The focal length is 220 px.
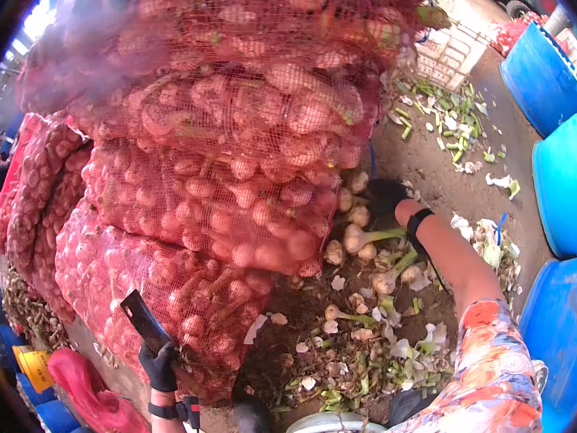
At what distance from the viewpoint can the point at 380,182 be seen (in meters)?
0.500

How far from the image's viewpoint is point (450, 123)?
1.642ft

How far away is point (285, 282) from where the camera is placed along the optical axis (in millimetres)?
485

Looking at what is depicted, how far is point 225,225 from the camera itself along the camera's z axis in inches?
15.43

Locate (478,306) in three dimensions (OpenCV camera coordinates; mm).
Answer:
(235, 111, 180)

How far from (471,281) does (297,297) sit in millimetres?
363

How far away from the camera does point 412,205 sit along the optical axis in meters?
0.434

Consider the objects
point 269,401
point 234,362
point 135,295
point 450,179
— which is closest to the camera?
point 135,295

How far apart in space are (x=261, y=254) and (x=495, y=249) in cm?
58.7

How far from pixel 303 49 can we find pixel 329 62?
1.35 inches

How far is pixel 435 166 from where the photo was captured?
0.500 m

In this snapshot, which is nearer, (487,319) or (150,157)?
(487,319)

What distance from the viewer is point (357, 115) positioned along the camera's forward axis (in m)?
0.231

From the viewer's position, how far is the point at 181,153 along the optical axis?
36.3cm

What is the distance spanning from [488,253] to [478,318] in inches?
13.93

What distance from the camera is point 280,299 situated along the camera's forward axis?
481 millimetres

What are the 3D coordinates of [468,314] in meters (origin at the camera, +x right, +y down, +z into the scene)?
(0.223, 0.123, 0.187)

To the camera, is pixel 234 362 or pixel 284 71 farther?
pixel 234 362

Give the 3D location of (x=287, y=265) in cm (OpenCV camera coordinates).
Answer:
(-0.2, 9.5, 42.6)

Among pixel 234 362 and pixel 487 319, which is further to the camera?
pixel 234 362

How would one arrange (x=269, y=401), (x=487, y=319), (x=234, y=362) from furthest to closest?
1. (x=269, y=401)
2. (x=234, y=362)
3. (x=487, y=319)

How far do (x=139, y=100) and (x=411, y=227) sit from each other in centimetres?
49.2

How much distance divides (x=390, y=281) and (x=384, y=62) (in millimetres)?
412
